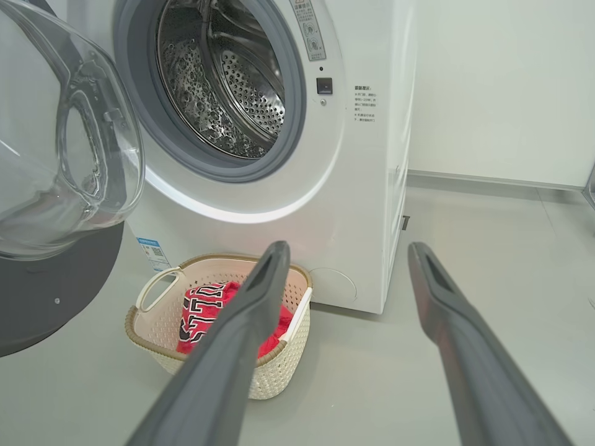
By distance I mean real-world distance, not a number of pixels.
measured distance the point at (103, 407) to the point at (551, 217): 121 centimetres.
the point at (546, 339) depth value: 51 centimetres.
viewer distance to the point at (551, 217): 83 centimetres.
